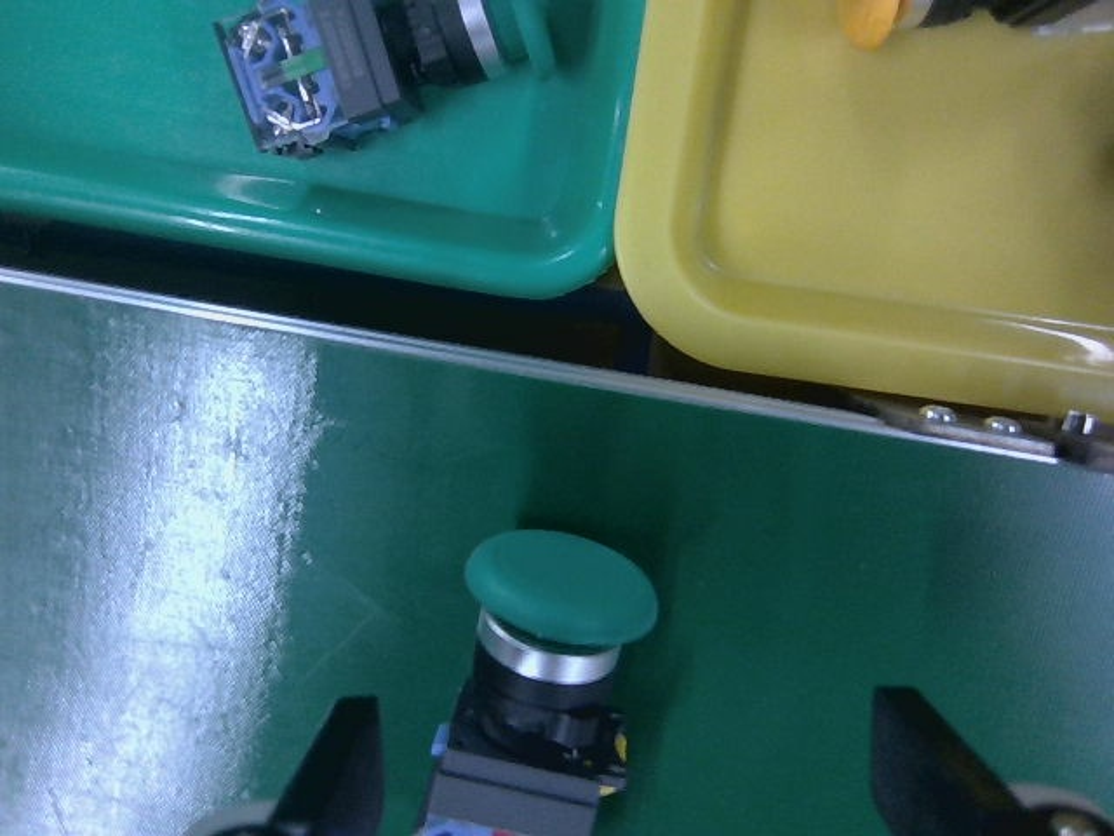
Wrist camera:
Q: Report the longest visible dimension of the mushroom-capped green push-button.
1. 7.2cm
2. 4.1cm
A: 2
